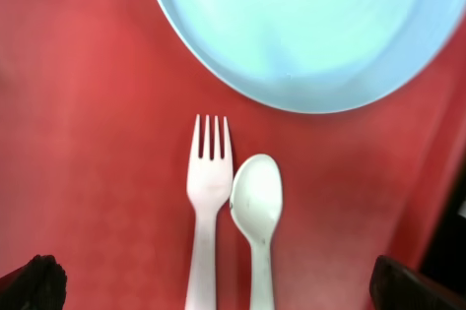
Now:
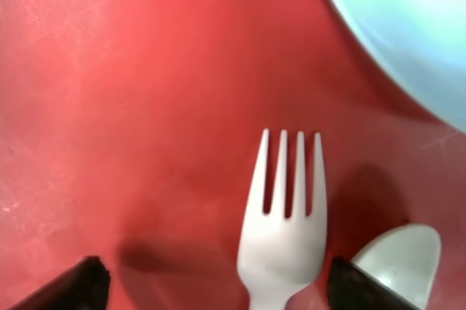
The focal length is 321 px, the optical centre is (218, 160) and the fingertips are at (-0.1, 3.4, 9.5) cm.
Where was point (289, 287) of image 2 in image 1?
[217, 198]
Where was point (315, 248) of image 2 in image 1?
[230, 174]
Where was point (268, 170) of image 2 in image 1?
[200, 135]
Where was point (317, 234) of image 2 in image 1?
[230, 167]
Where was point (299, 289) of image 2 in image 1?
[224, 200]
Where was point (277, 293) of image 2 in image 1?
[211, 202]
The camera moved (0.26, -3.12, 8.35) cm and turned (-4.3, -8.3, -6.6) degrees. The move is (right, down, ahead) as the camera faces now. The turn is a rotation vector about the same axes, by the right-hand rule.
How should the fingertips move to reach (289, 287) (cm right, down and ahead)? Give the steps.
Match in image 1: (217, 198)
Lens distortion: small
Without the rotation = (217, 198) rotated by (4.3, 8.3, 6.6) degrees = (261, 176)
Disparity in y = 176 - 287 = -111 px
Pixels from centre = 176 - 160 = 16 px
Depth = (focal length × move down - pixels from centre × move ahead) / disparity = (321 × (-3.12) - 16 × 8.35) / (-111) = (-1001.52 - 133.6) / (-111) = -1135.12 / (-111) = 10.2 cm
Right of the camera = (x - centre x) × depth / focal length = (289 - 218) × 10.2 / 321 = 2.3 cm
Down from the camera = (y - centre y) × depth / focal length = (287 - 160) × 10.2 / 321 = 4.0 cm
Offset = (right, down, depth) - fingertips = (2.3, 4.0, 10.2) - (-0.1, 3.4, 9.5) = (2.4, 0.6, 0.7) cm
Would closing now pinch that exact spot? maybe
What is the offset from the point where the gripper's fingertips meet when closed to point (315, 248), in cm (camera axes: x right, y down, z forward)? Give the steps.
Match in image 1: (230, 174)
Lens distortion: small
Without the rotation = (230, 174) rotated by (4.3, 8.3, 6.6) degrees = (277, 154)
Disparity in y = 154 - 248 = -94 px
Pixels from centre = 154 - 160 = -6 px
Depth = (focal length × move down - pixels from centre × move ahead) / disparity = (321 × (-3.12) - (-6) × 8.35) / (-94) = (-1001.52 - (-50.1)) / (-94) = -951.42 / (-94) = 10.1 cm
Right of the camera = (x - centre x) × depth / focal length = (315 - 218) × 10.1 / 321 = 3.1 cm
Down from the camera = (y - centre y) × depth / focal length = (248 - 160) × 10.1 / 321 = 2.8 cm
Offset = (right, down, depth) - fingertips = (3.1, 2.8, 10.1) - (-0.1, 3.4, 9.5) = (3.2, -0.6, 0.6) cm
Would closing now pinch that exact spot? maybe
